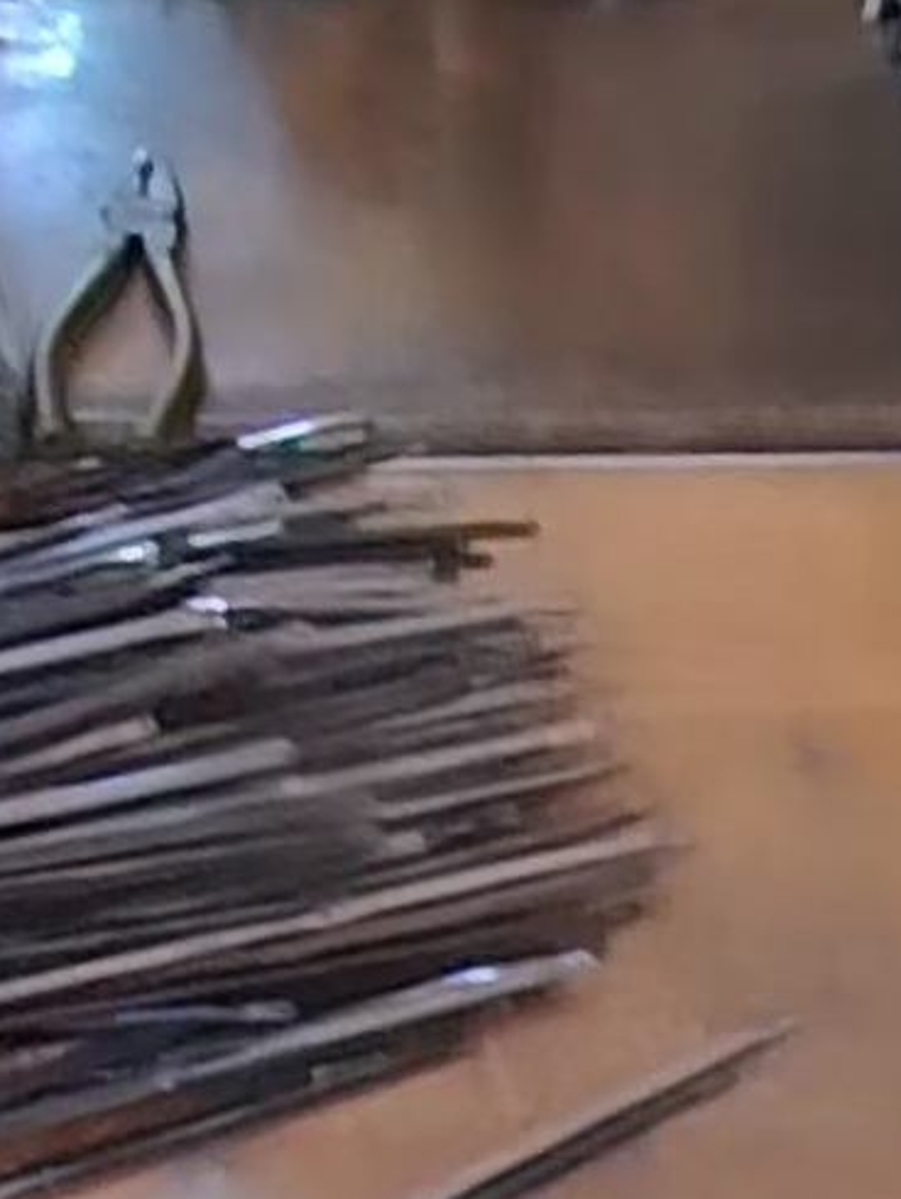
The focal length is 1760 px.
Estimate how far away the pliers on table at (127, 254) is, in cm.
54.6
